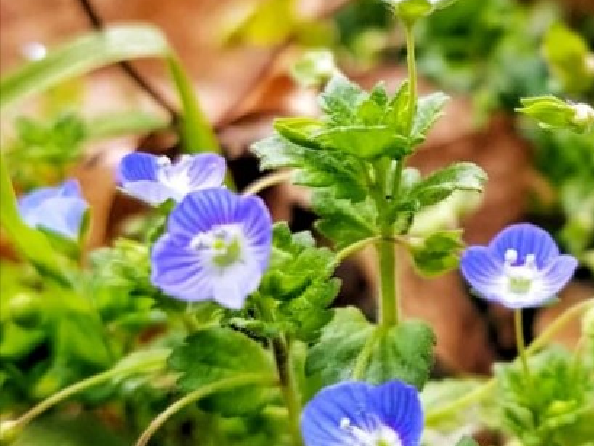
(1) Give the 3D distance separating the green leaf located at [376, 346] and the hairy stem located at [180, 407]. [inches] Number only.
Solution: 0.6
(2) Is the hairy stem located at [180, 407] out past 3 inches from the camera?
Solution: Yep
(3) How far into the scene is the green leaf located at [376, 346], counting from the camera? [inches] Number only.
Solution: 5.5
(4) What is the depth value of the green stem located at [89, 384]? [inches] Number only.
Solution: 5.8
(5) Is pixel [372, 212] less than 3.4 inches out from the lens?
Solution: Nope
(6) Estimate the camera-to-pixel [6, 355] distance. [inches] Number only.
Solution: 6.1
